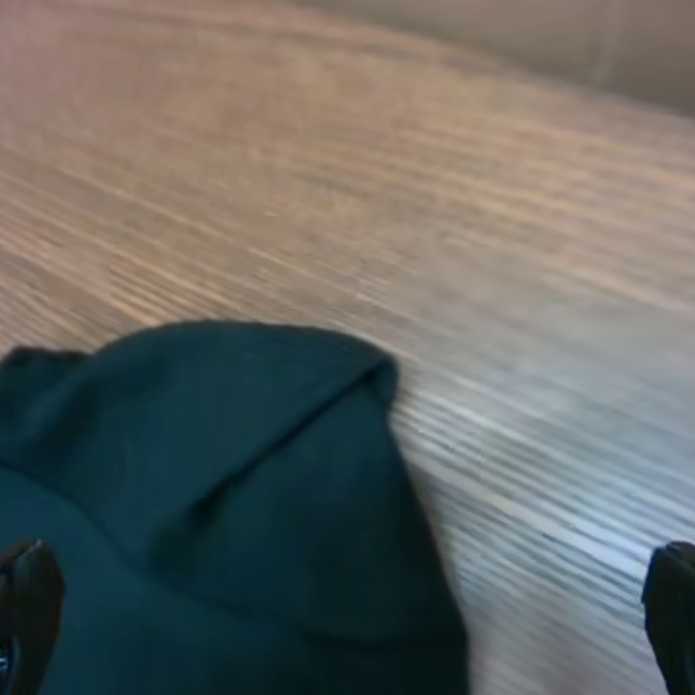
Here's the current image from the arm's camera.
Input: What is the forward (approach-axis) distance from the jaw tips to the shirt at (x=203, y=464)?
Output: The shirt at (x=203, y=464) lies ahead of the gripper tips, along the gripper axis, by 3.7 in.
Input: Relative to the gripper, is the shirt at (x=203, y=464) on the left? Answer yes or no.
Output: yes
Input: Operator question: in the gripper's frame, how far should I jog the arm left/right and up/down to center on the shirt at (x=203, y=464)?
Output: The in-plane displacement from the gripper axis to the shirt at (x=203, y=464) amounts to 1.9 in to the left and 1.8 in down.
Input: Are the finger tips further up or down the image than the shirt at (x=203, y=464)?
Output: In the image, the finger tips appear further down.
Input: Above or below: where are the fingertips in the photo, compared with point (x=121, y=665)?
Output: In the photo, the fingertips are above point (x=121, y=665).
